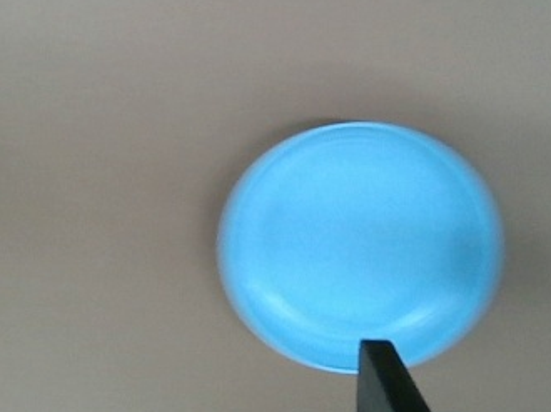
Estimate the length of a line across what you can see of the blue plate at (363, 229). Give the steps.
Actual span ≈ 20.8 cm
Edges: (218, 261), (499, 230)
Span in the image = √((499 - 218)² + (261 - 230)²) = 283 px
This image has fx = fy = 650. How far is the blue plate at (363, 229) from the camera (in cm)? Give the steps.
Depth = focal length · actual span / span in the image = 650 · 20.8 / 283 = 47.8 cm
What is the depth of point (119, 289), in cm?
52.9
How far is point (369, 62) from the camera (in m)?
0.474
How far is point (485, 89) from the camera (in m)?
0.470
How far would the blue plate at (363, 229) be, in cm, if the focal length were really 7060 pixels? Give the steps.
Depth = focal length · actual span / span in the image = 7060 · 20.8 / 283 = 518.9 cm
